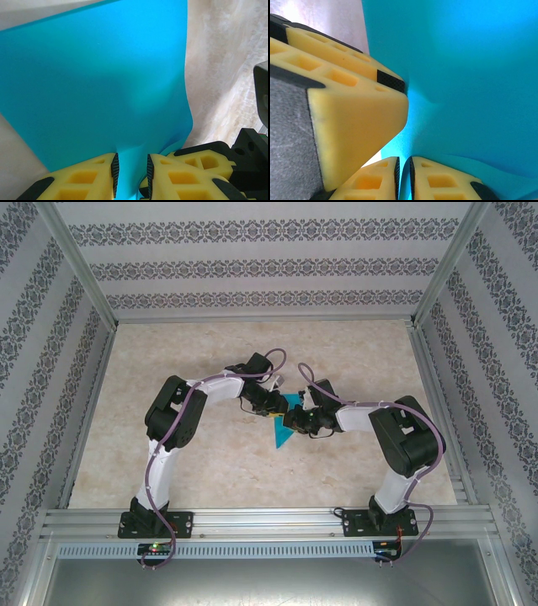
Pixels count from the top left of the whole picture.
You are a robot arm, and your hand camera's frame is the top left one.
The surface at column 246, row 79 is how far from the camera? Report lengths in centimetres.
22.3 cm
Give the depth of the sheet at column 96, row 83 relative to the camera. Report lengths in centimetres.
7.1 cm
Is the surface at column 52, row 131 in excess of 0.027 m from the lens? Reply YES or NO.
YES
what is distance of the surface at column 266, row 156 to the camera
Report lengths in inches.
4.0 in
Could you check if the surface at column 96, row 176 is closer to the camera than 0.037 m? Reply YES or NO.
NO
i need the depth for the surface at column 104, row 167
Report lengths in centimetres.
7.2 cm
